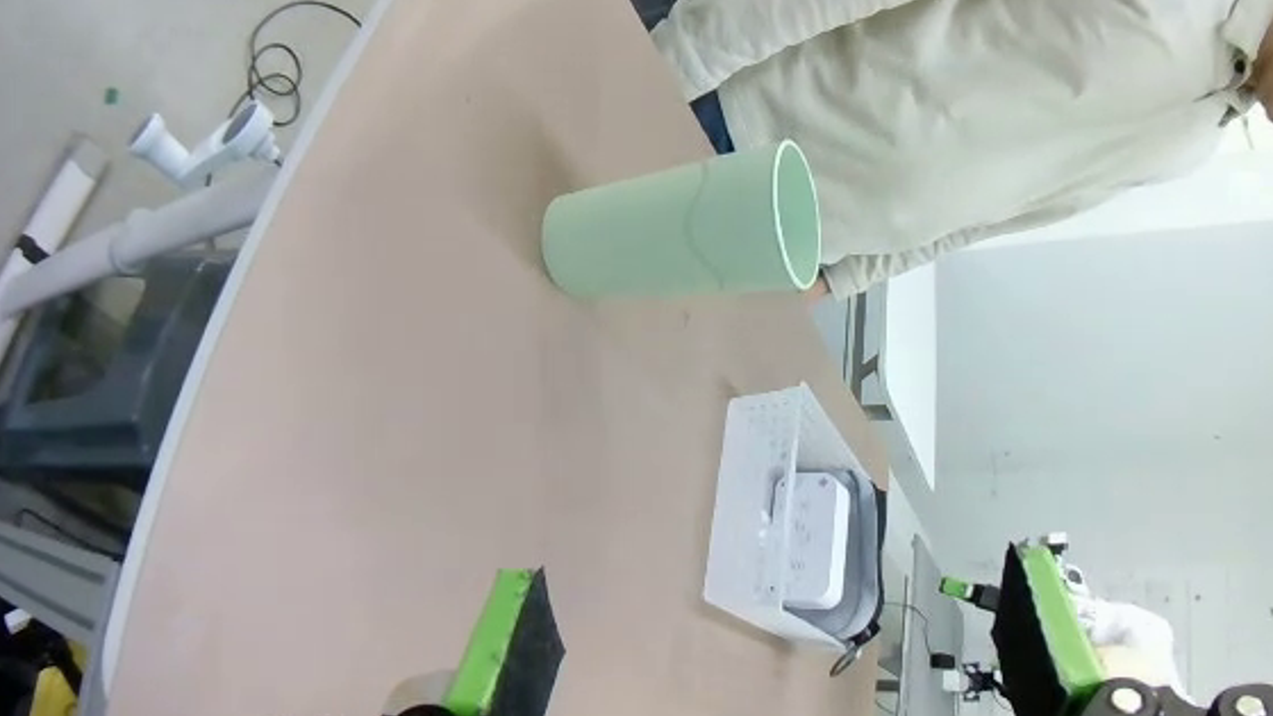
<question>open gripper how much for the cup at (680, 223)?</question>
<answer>7.5 centimetres</answer>
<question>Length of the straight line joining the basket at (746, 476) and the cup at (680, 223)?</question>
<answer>32.4 centimetres</answer>
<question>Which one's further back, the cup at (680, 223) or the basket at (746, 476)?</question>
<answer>the basket</answer>
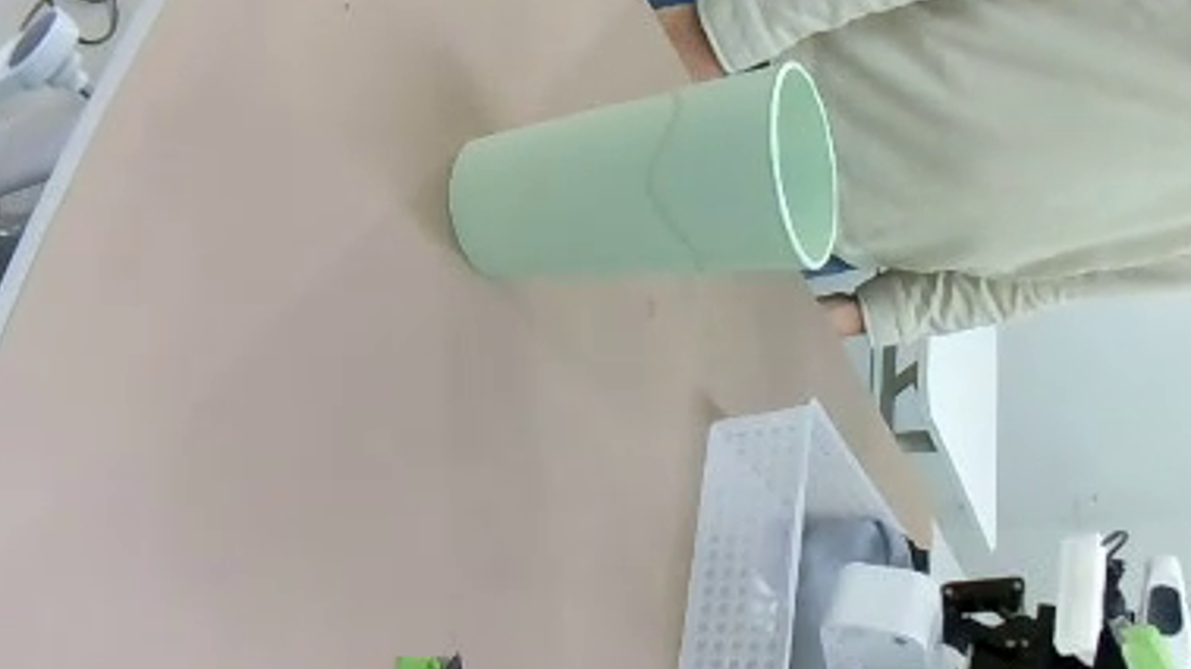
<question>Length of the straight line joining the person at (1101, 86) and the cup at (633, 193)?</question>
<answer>52.6 centimetres</answer>
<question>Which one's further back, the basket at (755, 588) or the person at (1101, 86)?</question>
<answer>the person</answer>
